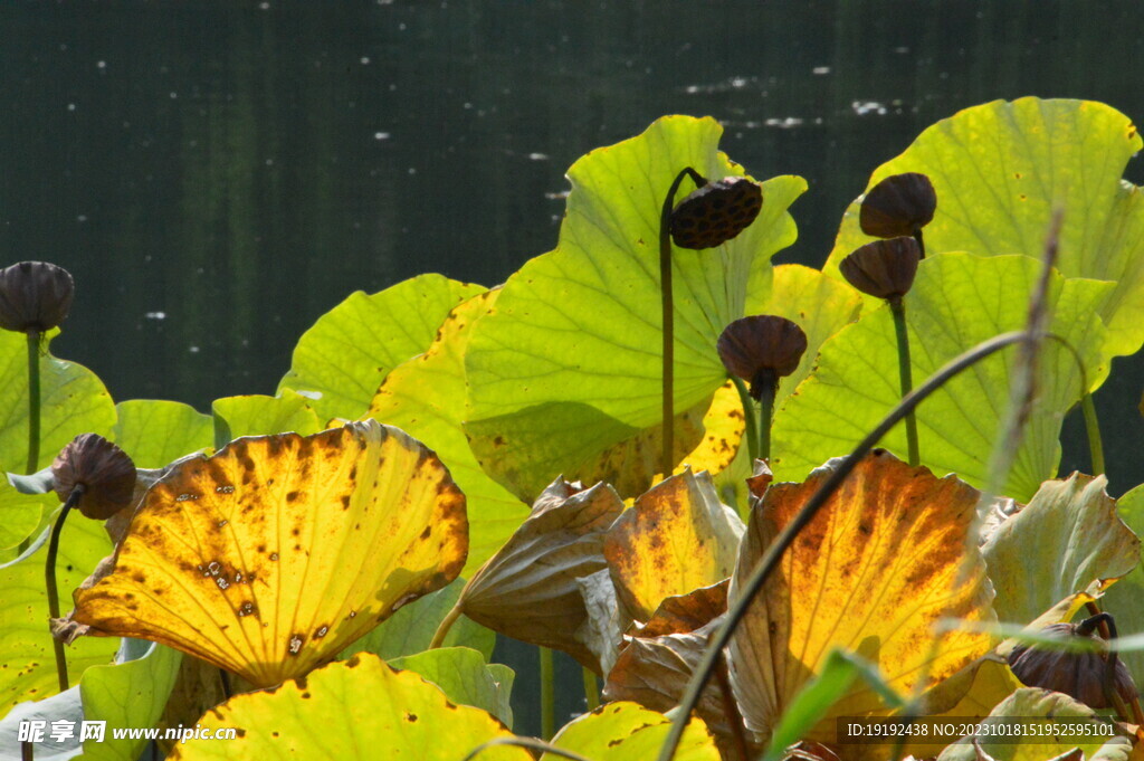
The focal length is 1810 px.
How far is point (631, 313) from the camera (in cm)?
200.7
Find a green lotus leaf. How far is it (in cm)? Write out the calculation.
Position in the image: (613, 310)
Edge pixels: (489, 471), (726, 161)
Apparent size = sqrt((726 - 489)^2 + (471 - 161)^2) = 390 px
True size: about 42.8 cm
Distance = focal length * true size / apparent size = 1810 * 42.8 / 390 = 198.6 cm
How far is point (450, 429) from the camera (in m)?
2.137
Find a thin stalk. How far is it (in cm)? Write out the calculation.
Position in the image: (668, 316)
Edge pixels: (664, 476), (679, 172)
Apparent size = sqrt((679 - 664)^2 + (476 - 172)^2) = 304 px
True size: about 30.4 cm
Distance = focal length * true size / apparent size = 1810 * 30.4 / 304 = 181.0 cm
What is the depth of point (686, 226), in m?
1.818
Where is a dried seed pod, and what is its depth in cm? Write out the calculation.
Position in the image: (1070, 667)
Edge pixels: (1012, 650), (1135, 685)
Apparent size = sqrt((1135 - 1012)^2 + (685 - 650)^2) = 128 px
True size: about 9.6 cm
Distance = focal length * true size / apparent size = 1810 * 9.6 / 128 = 135.8 cm
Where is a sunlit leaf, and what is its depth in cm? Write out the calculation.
Position in the image: (284, 549)
Edge pixels: (75, 617), (463, 496)
Apparent size = sqrt((463 - 75)^2 + (617 - 496)^2) = 406 px
True size: about 32.5 cm
Distance = focal length * true size / apparent size = 1810 * 32.5 / 406 = 144.9 cm
